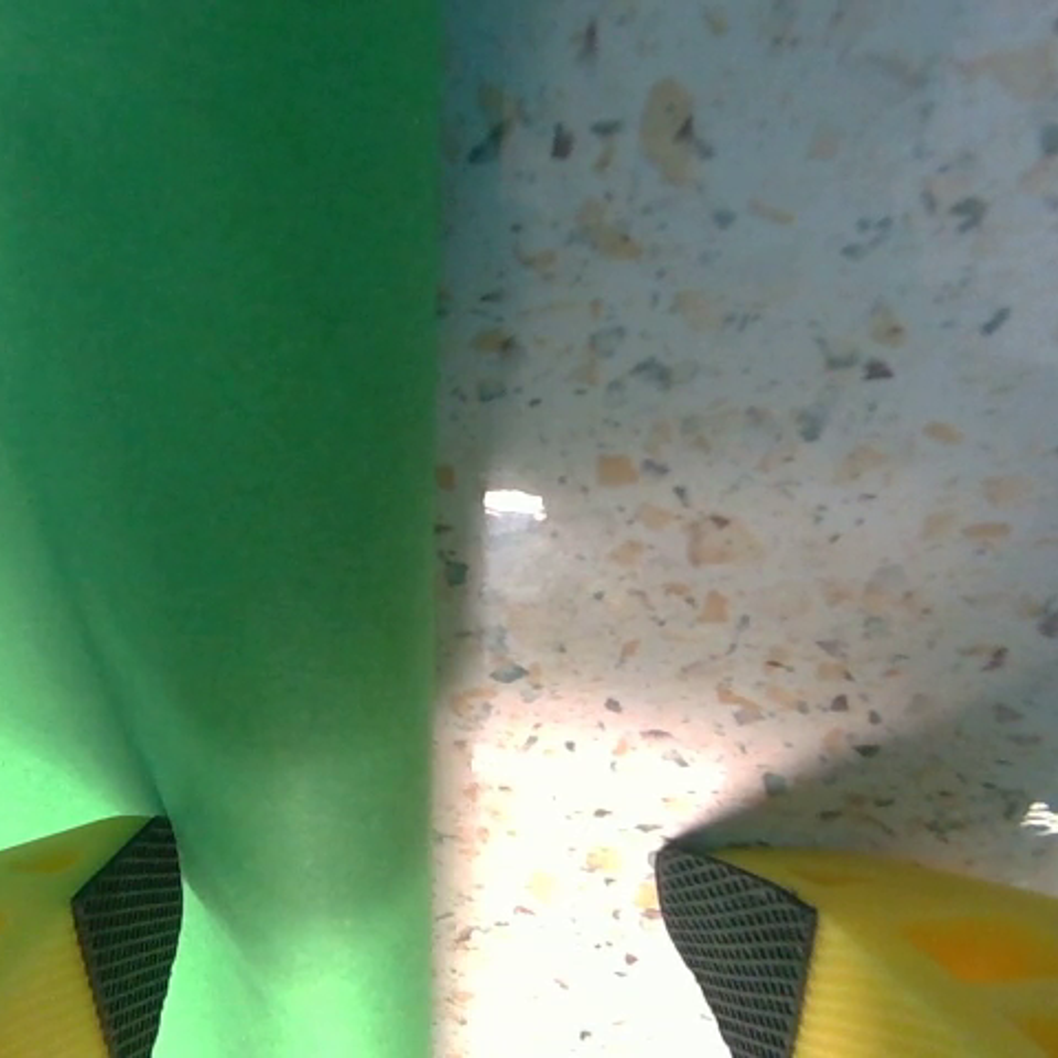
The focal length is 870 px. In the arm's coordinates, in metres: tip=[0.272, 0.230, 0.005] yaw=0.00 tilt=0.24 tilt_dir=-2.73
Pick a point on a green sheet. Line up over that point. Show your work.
Green sheet: at (78, 292)
Spot straight below the gripper: (446, 845)
Gap right in the picture ≈ -0.027 m
Gap up in the picture ≈ 0.061 m
Picture right, in the arm's axes = (cos(yaw), sin(yaw)) = (cos(0.00), sin(0.00)) = (1.000, 0.000)
Picture up, in the arm's axes = (-sin(yaw), cos(yaw)) = (0.000, 1.000)
Move = gap right × picture right + gap up × picture up = -0.027 × (1.000, 0.000) + 0.061 × (0.000, 1.000) = (-0.027, 0.061) m
New position = tip + move = (0.272, 0.230) + (-0.027, 0.061) = (0.245, 0.291) m
Length of the move = √((-0.027)² + 0.061²) = 0.067 m
Lined up before moving (within 0.02 m)? 0.067 ≥ 0.02, so no
